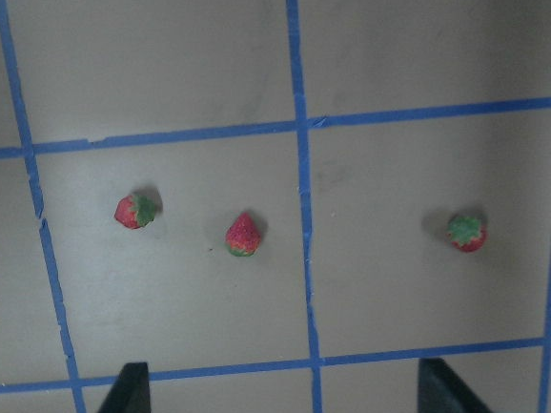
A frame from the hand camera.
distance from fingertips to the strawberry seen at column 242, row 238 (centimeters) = 23.4
